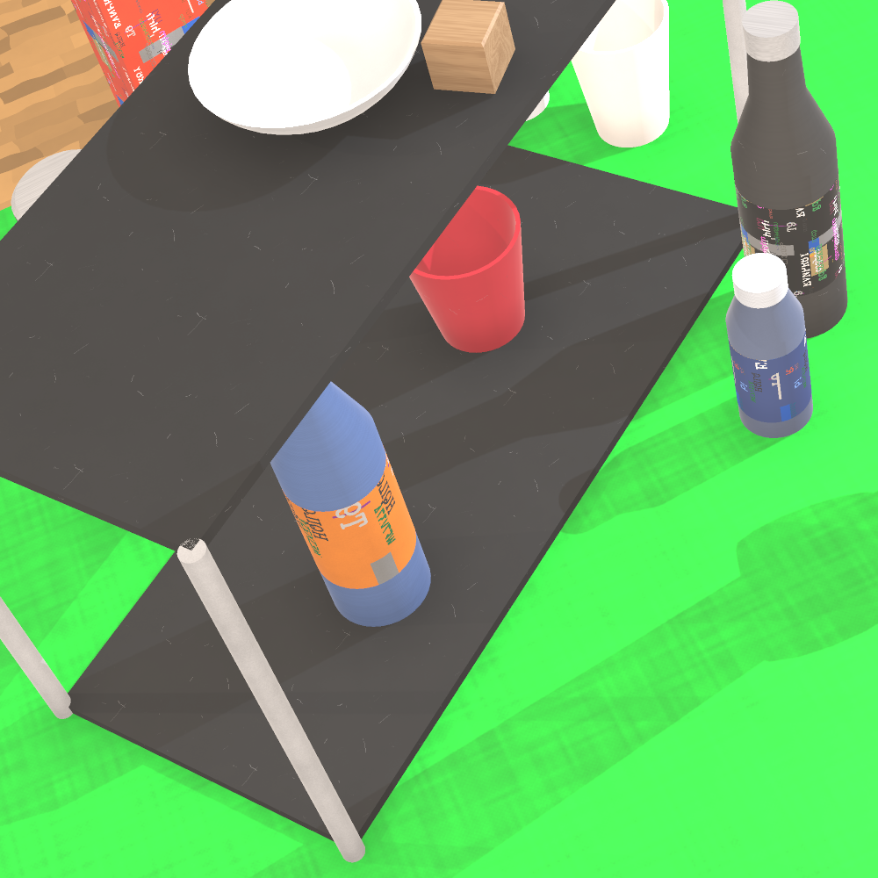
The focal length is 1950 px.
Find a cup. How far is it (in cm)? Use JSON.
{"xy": [629, 74], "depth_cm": 128.5}
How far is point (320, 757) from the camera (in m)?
1.09
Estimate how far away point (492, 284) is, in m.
1.19
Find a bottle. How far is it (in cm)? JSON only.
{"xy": [768, 349], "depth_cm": 110.5}
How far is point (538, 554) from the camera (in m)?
1.14
